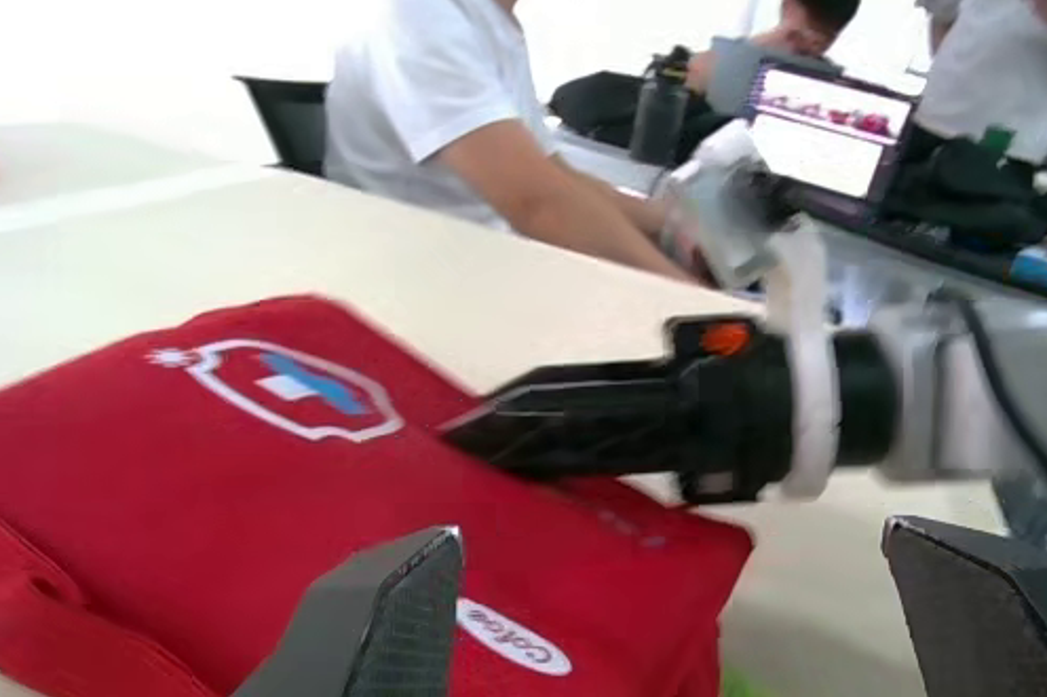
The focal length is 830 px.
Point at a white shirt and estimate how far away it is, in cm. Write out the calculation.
Location: (435, 72)
Edges: (339, 55), (544, 112)
Apparent size = √((544 − 339)² + (112 − 55)²) = 213 px
Physical size ≈ 24.6 cm
Depth = focal length × physical size / apparent size = 830 × 24.6 / 213 = 95.9 cm
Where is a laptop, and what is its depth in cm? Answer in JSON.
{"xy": [830, 132], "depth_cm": 135.7}
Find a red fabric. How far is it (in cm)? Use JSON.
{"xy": [136, 510], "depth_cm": 18.8}
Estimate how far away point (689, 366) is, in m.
0.26
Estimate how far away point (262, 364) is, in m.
0.26
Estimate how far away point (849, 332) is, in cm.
27.7
